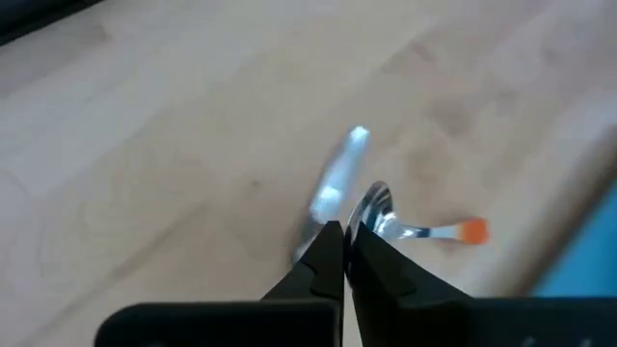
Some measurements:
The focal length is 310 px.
how much further is the spot at pixel x=432, y=47 than the spot at pixel x=307, y=37 from the cam
Looks like 3.9 centimetres.

Is the spot at pixel x=95, y=122 farther from the camera than the spot at pixel x=381, y=253? (yes/no)
yes

In this picture, how far from the camera is the spot at pixel x=107, y=93?
15.7 centimetres, roughly.

